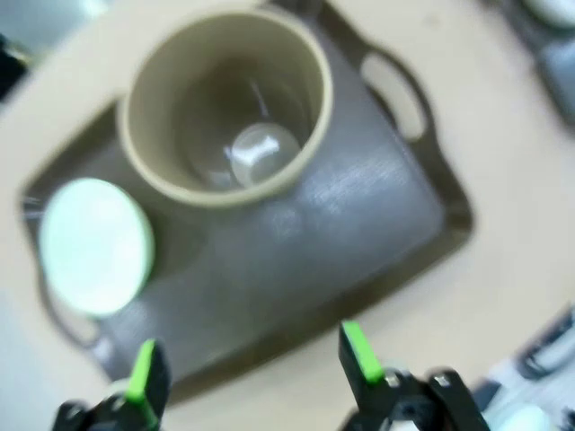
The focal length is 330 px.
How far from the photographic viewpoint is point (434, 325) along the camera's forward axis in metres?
0.280

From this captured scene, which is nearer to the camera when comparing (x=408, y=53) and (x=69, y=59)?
(x=408, y=53)

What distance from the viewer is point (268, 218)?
0.284 meters

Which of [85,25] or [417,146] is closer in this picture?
[417,146]

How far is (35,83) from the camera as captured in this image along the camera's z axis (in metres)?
0.307

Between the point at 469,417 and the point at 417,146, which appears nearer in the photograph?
the point at 469,417

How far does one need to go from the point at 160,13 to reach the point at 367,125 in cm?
25.3

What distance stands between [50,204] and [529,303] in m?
0.539

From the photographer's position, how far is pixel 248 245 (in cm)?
28.6

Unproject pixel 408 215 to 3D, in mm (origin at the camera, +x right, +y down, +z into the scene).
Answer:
(113, -7, 274)

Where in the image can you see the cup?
[226, 108]

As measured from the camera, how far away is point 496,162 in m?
0.267

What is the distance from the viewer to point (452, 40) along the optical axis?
264 millimetres

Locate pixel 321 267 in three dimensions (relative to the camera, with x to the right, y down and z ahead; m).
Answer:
(0.036, 0.039, 0.282)

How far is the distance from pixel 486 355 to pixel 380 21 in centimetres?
35.9

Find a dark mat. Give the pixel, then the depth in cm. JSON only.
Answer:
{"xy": [296, 233], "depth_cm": 28.2}

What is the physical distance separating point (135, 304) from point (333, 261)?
0.199m

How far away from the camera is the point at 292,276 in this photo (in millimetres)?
285

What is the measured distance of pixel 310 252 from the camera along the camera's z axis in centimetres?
28.2
